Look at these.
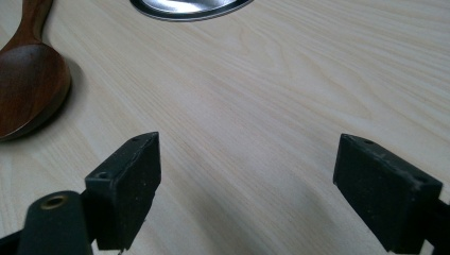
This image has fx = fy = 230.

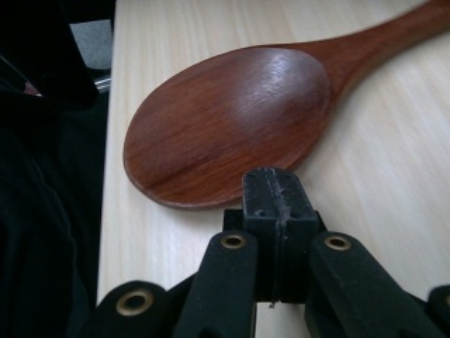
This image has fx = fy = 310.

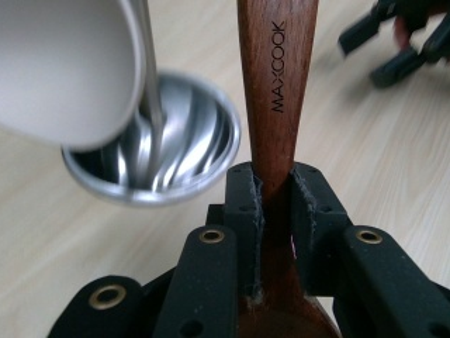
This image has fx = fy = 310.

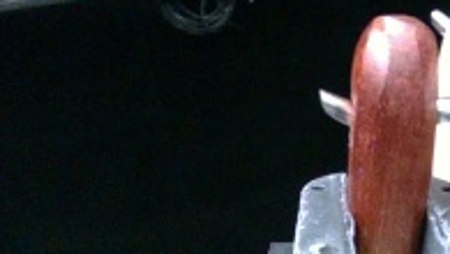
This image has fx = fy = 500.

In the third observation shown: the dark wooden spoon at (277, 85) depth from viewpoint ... 8.2cm
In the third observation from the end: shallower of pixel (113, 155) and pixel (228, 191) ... pixel (228, 191)
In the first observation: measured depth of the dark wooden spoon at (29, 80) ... 16.7cm
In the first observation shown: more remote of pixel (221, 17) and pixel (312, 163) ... pixel (221, 17)
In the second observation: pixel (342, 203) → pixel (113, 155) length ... 10.5cm
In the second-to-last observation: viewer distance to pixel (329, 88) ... 32.2cm
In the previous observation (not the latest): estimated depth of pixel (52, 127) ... 14.1cm
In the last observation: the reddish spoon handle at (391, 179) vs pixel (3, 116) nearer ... the reddish spoon handle at (391, 179)
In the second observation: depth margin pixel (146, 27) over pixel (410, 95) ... 6.6cm
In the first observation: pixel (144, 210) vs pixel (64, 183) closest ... pixel (144, 210)
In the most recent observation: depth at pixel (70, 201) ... 112.5cm
